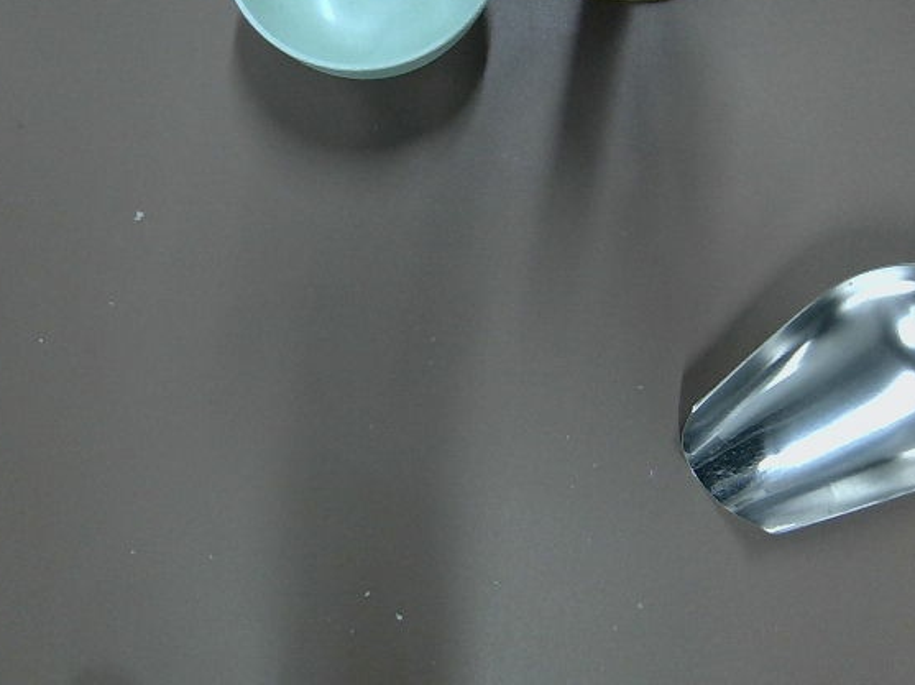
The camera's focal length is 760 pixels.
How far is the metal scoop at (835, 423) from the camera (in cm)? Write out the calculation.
Real size: about 9.5 cm
Edges: (800, 313), (862, 507)
Size in the image = sqrt((862 - 800)^2 + (507 - 313)^2) = 204 px
Depth = focal length * real size / size in the image = 760 * 9.5 / 204 = 35.4 cm
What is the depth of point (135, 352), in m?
0.399
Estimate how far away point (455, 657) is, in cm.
37.3
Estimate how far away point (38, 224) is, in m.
0.409
